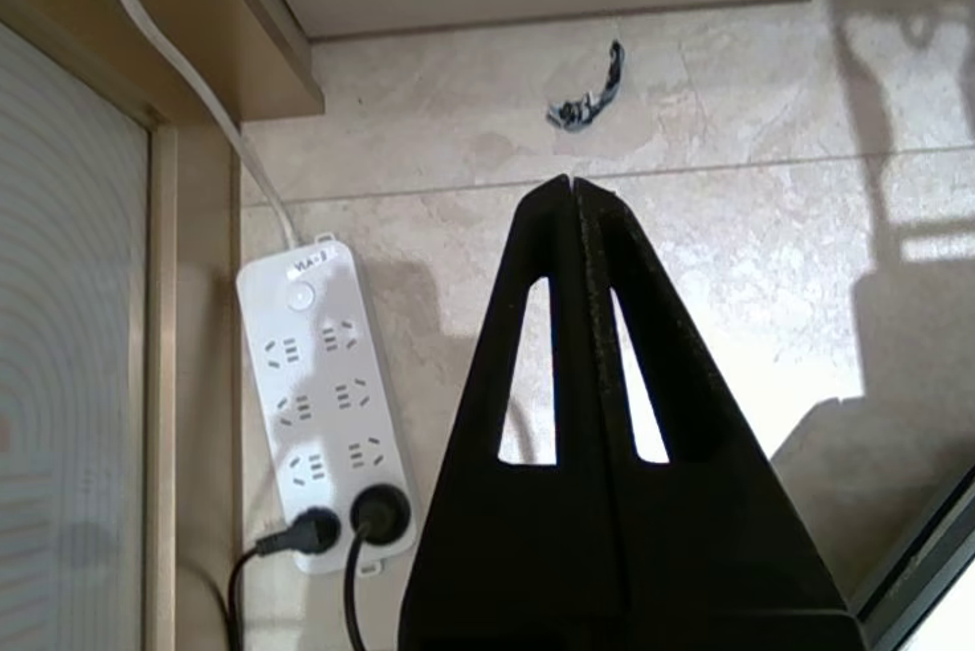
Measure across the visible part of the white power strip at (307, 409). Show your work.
Real size: about 8.2 cm
Edges: (264, 421), (385, 389)
Size in pixels = sqrt((385 - 264)^2 + (421 - 389)^2) = 125 px
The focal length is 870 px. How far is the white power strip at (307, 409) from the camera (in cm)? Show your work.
Distance from the camera = focal length * real size / size in pixels = 870 * 8.2 / 125 = 57.1 cm
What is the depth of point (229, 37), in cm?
52.6
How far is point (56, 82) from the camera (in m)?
0.437
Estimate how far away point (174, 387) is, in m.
0.502
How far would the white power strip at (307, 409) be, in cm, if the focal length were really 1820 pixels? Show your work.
Distance from the camera = focal length * real size / size in pixels = 1820 * 8.2 / 125 = 119.4 cm
